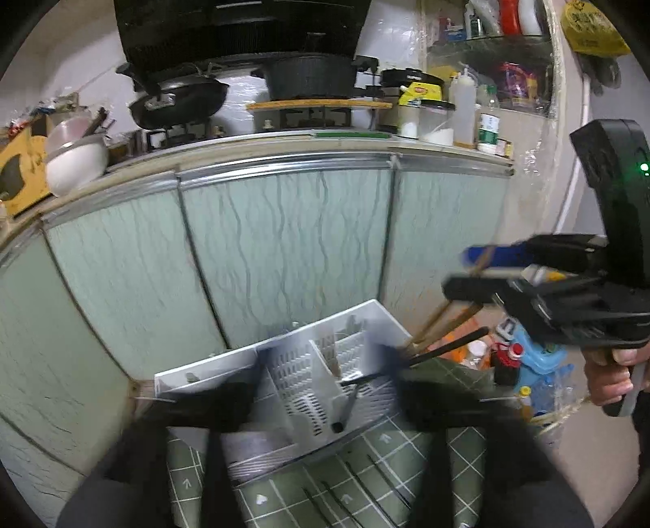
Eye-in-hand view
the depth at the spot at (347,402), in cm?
I'd say 19.3 cm.
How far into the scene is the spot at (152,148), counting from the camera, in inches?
Estimated at 23.1 in.
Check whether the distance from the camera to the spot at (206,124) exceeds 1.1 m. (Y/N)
N
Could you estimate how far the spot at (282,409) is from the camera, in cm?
The depth is 17.9 cm.
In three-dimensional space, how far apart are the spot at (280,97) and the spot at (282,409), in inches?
Straight line: 29.3 in.
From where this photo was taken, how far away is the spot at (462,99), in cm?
It's about 50.6 cm away.
